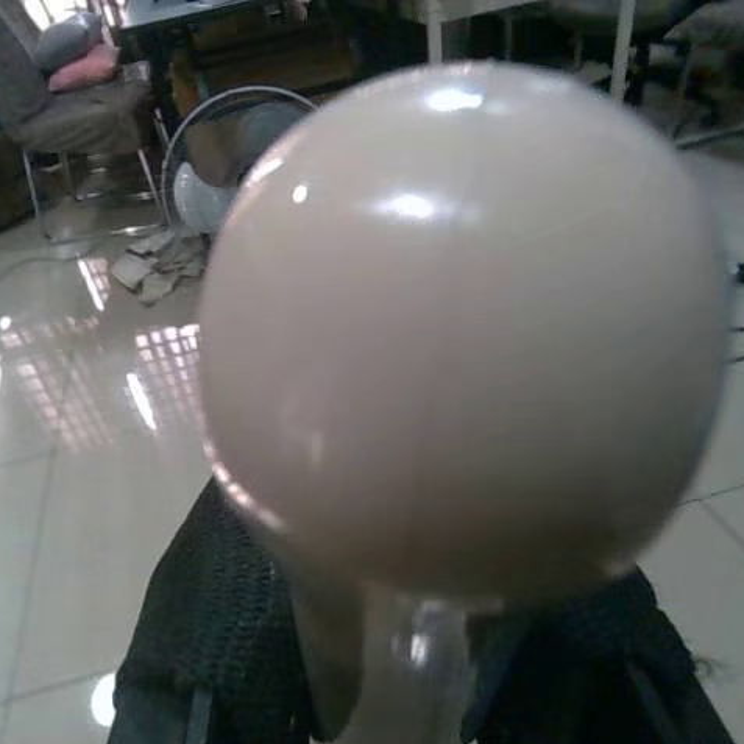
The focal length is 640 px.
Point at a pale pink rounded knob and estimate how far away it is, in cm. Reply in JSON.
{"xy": [465, 328], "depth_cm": 5.2}
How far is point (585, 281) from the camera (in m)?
0.053
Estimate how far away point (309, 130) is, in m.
0.062
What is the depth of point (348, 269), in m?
0.055
